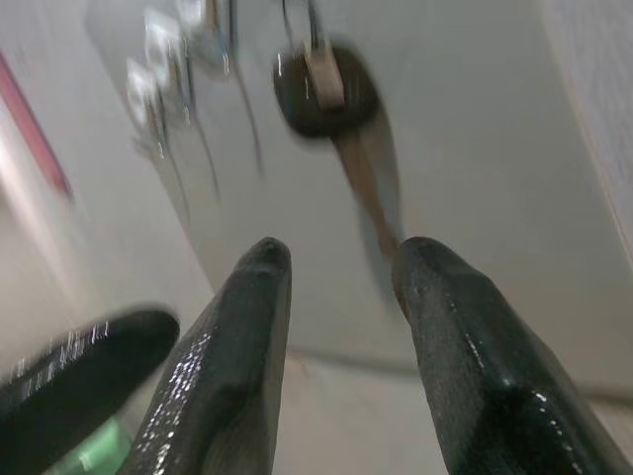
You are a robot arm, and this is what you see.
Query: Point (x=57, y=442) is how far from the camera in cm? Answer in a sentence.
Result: It's 11.6 centimeters away.
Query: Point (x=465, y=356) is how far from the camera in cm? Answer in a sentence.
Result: It's 6.2 centimeters away.
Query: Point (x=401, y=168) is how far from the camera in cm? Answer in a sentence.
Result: It's 13.0 centimeters away.
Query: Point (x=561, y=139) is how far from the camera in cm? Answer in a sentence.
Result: It's 9.2 centimeters away.
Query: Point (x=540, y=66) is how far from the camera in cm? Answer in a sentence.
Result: It's 9.0 centimeters away.
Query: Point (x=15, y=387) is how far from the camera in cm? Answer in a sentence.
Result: It's 11.3 centimeters away.
